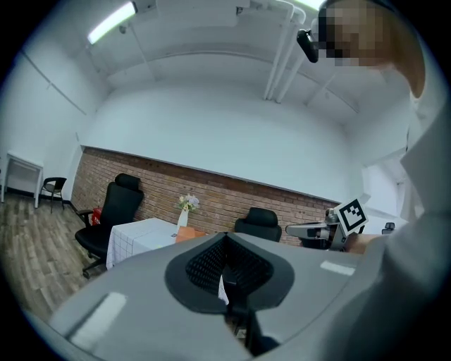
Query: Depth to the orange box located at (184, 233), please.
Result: 77.5cm.
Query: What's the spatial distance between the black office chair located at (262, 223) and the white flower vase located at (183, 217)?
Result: 79.4cm.
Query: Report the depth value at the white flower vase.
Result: 97.6cm.
